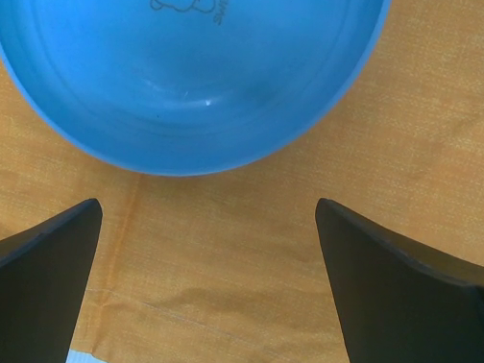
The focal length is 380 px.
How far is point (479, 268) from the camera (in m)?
0.08
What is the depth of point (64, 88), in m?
0.21
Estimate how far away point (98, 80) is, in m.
0.21
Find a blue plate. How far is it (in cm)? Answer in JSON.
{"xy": [179, 50], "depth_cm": 20.2}
